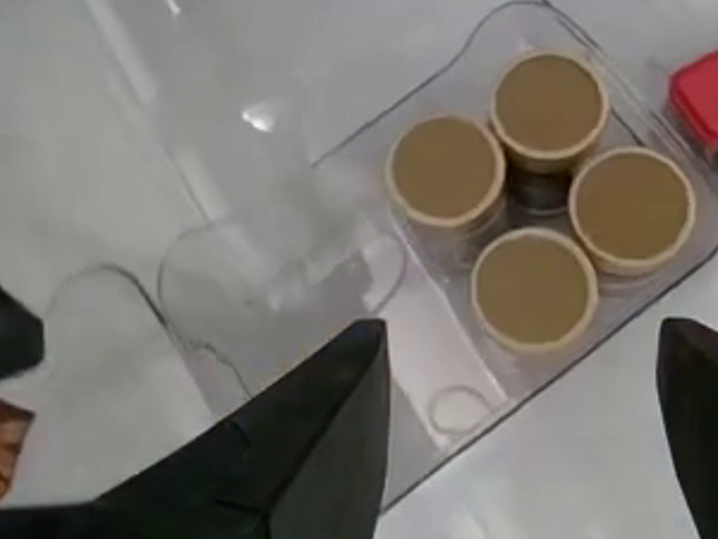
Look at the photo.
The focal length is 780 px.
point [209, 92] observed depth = 54.0 centimeters
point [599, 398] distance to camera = 44.7 centimeters
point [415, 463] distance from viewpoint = 46.3 centimeters
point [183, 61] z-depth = 55.0 centimeters
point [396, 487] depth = 46.3 centimeters
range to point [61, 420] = 51.4 centimeters
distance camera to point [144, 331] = 51.5 centimeters
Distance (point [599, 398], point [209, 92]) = 32.6 centimeters
